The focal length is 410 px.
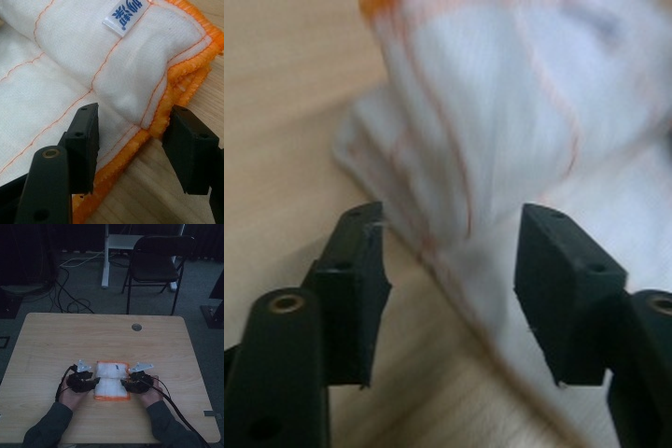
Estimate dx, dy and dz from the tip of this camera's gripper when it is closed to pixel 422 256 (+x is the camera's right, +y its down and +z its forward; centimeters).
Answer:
(-0.7, 0.2, 0.0)

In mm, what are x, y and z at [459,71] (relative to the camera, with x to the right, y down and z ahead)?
(3, -34, 90)

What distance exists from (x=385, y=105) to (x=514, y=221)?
0.152 feet

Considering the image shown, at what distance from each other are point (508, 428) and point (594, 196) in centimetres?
7.4

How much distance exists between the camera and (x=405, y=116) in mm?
96

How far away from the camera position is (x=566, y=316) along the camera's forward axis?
0.075m

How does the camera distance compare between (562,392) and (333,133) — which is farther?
(333,133)

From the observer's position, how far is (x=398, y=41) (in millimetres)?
91

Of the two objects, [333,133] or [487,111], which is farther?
[333,133]

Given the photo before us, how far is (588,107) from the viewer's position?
0.120 m

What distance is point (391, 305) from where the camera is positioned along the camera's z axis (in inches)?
4.54

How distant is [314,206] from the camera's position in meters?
0.125

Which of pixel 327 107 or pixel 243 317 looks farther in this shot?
pixel 327 107

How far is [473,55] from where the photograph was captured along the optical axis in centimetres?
9.2

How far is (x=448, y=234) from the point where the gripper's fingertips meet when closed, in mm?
15

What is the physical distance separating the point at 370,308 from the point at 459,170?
3.8 cm

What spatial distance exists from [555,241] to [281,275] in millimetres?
76

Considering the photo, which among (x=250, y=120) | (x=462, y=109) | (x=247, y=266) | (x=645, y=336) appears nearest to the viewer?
(x=645, y=336)

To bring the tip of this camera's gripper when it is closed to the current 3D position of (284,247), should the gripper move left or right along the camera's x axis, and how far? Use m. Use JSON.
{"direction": "left", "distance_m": 0.049}

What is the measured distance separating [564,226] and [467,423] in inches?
2.24

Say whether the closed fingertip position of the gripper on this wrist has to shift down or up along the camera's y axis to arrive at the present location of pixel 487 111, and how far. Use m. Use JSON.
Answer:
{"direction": "up", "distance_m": 0.033}

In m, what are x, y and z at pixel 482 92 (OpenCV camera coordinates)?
(0.008, -0.030, 0.092)

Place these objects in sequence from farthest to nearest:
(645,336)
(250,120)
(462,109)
1. (250,120)
2. (462,109)
3. (645,336)

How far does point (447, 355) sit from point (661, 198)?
0.311 feet

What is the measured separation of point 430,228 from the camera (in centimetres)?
10.1

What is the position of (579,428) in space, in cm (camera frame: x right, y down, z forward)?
(3.3, 5.2, 10.5)

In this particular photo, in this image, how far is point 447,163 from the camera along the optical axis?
94 millimetres
